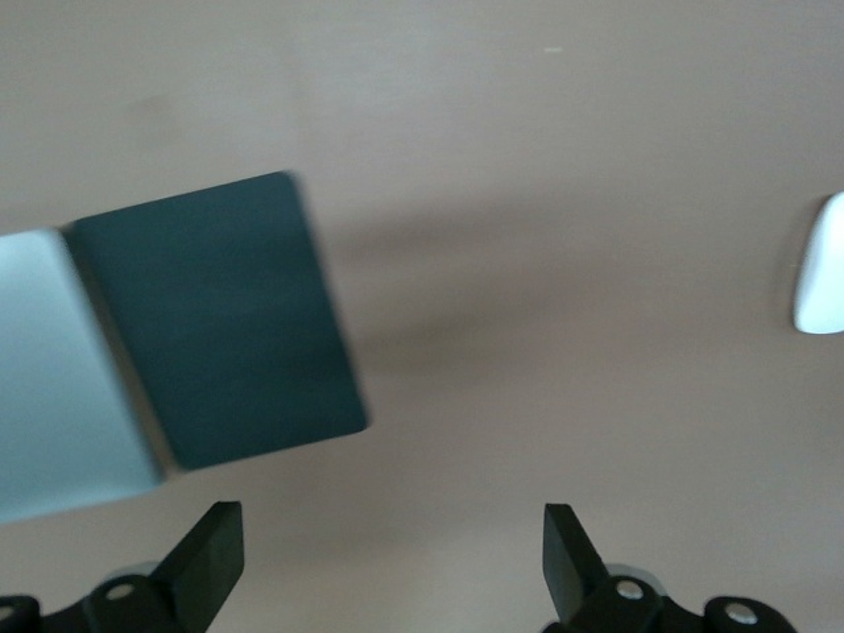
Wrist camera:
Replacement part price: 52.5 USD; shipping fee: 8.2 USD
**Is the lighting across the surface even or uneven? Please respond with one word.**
Uneven

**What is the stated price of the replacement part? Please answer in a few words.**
52.5 USD

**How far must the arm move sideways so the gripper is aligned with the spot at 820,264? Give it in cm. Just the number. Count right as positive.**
31.1

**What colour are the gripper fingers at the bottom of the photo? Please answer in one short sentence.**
The gripper fingers are black.

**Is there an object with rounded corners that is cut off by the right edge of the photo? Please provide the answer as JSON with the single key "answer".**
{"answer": "yes"}

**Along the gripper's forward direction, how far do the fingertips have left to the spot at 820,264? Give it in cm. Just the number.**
23.1

